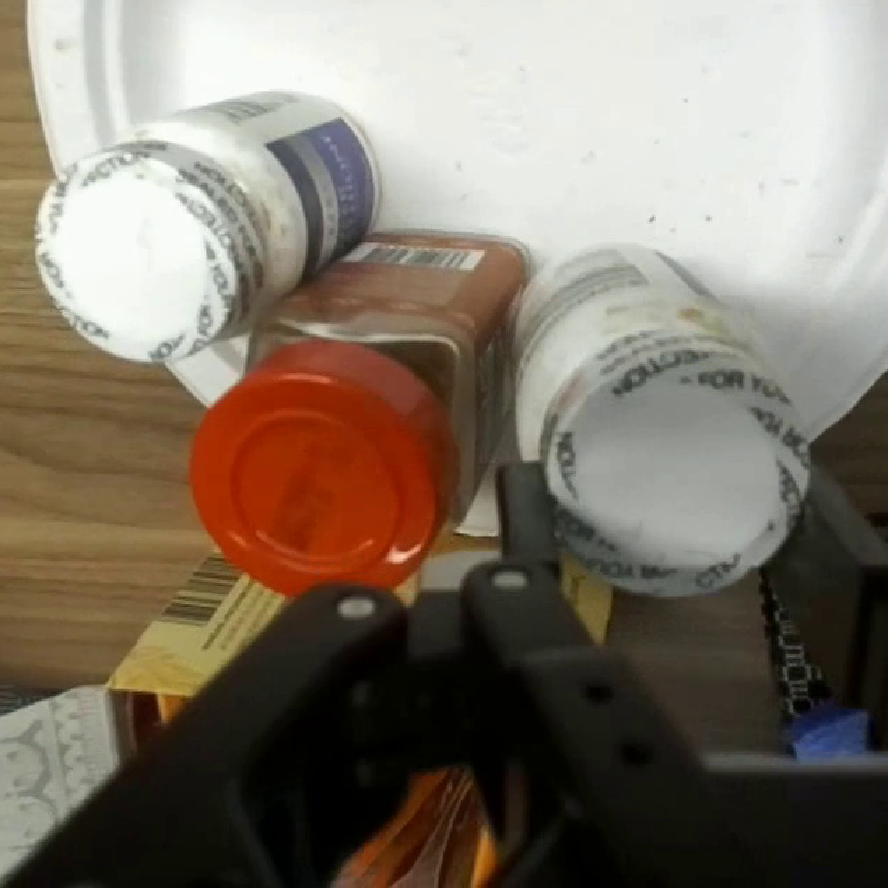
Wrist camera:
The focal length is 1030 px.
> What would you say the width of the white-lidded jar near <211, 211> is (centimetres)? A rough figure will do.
4 centimetres
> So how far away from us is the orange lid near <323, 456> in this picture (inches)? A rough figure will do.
7 inches
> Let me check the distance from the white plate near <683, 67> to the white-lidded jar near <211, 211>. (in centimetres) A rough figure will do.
12 centimetres
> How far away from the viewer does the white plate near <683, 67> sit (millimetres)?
235 millimetres
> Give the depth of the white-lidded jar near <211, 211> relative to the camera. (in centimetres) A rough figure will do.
18 centimetres
